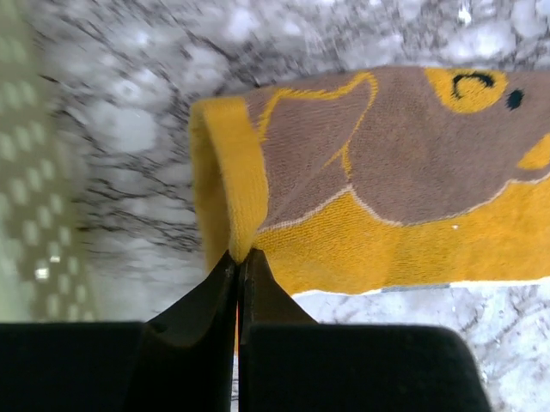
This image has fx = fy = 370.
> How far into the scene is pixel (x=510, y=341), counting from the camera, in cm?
roughly 28 centimetres
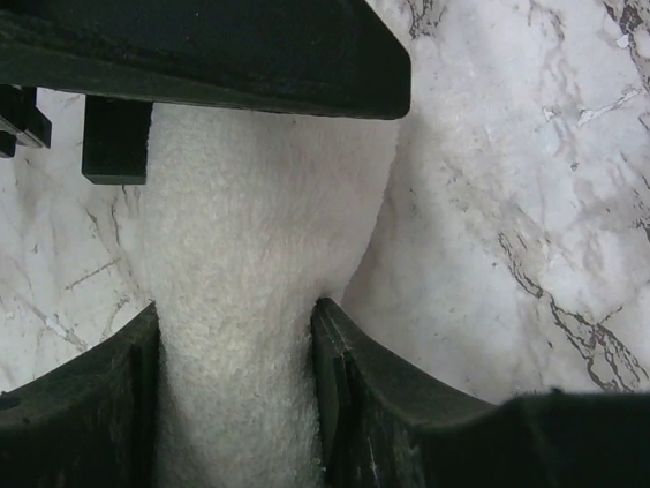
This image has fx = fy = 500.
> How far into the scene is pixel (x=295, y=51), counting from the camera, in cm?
roughly 9 centimetres
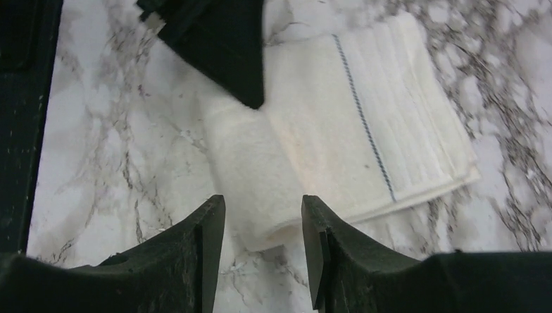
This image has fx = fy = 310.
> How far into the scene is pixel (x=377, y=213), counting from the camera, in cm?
roughly 23 centimetres
